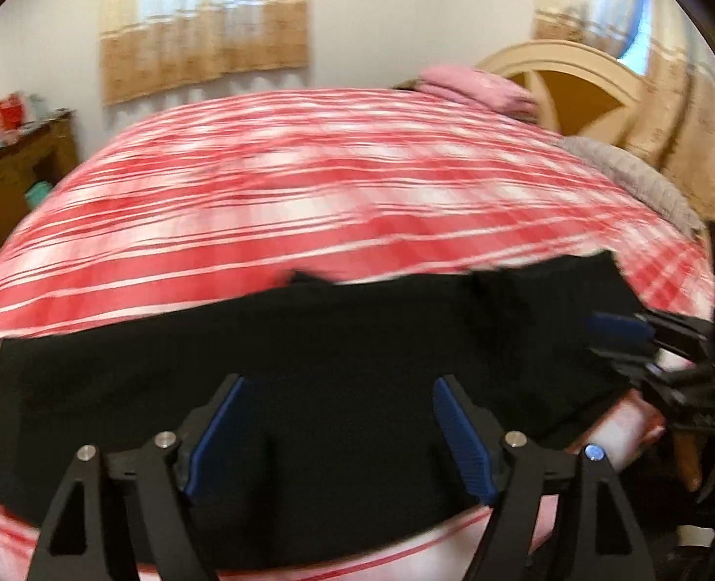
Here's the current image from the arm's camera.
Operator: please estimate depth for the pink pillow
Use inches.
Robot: approximately 42.8 inches
